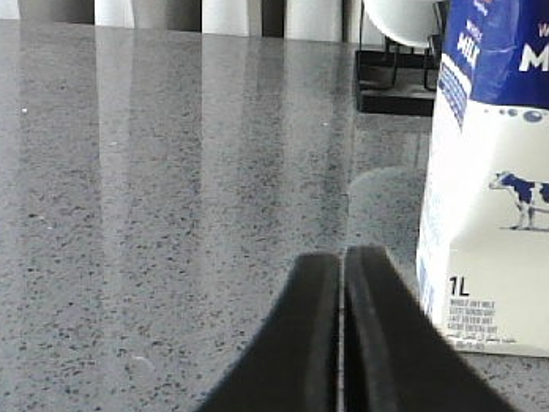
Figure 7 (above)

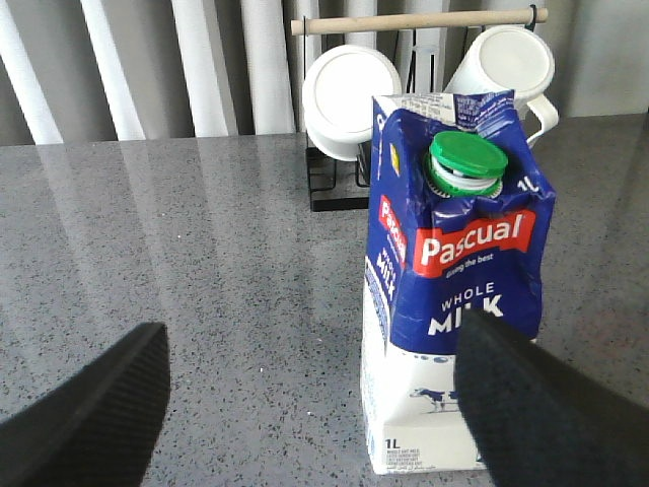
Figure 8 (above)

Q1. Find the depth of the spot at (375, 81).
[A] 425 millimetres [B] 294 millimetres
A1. A

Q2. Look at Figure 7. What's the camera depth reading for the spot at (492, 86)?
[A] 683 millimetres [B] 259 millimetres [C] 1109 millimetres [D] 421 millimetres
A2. B

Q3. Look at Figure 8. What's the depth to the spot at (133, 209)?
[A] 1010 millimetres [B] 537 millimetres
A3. B

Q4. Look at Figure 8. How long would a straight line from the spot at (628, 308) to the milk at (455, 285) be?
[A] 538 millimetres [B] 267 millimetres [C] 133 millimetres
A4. B

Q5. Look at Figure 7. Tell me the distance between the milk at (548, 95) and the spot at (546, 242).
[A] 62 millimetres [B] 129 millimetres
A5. A

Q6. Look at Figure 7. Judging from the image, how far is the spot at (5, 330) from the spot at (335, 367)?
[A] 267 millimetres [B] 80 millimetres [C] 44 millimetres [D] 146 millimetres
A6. A

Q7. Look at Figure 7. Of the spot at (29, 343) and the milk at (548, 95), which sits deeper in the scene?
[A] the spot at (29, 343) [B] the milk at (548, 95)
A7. A

